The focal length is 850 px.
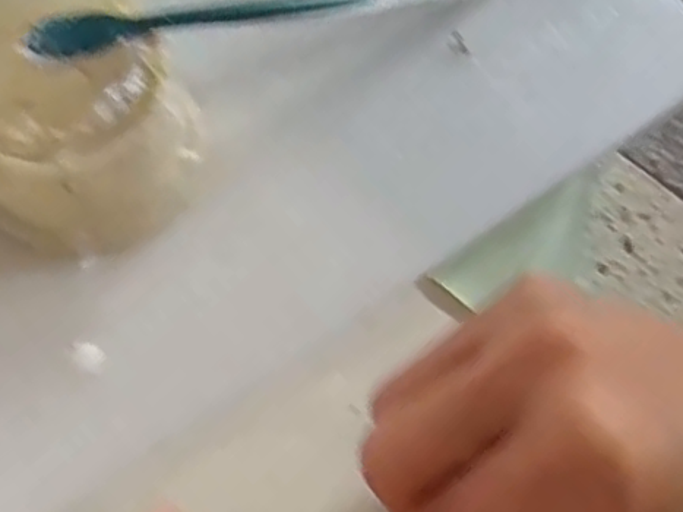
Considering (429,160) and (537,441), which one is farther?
(429,160)

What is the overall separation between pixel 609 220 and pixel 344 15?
90.4cm

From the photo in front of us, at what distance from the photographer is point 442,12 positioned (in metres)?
0.33

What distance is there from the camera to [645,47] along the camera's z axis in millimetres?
341

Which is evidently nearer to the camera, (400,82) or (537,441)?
(537,441)

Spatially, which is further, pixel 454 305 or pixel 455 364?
pixel 454 305

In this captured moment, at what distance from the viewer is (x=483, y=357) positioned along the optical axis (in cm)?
18.7

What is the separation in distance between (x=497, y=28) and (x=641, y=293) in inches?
33.12

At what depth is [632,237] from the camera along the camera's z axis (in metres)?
1.13

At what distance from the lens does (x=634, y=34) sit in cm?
34.3

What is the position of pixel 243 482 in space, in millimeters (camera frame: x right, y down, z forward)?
(-32, 73, 275)

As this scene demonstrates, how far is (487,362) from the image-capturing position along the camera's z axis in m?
0.18

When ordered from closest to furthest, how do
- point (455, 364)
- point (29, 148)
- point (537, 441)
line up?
point (537, 441), point (455, 364), point (29, 148)

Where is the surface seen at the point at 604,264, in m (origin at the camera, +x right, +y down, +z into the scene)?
(0.346, 0.011, 1.107)

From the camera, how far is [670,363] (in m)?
0.18

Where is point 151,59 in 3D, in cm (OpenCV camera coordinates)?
(-6.2, -6.4, 27.4)

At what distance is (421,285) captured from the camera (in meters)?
0.30

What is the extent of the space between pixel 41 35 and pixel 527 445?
0.19 meters

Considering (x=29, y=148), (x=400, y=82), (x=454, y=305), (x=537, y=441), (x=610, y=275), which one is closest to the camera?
(x=537, y=441)

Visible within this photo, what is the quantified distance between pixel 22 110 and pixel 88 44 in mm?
38

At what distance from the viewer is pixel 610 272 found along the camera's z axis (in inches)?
43.73

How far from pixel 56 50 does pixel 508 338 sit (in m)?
0.17
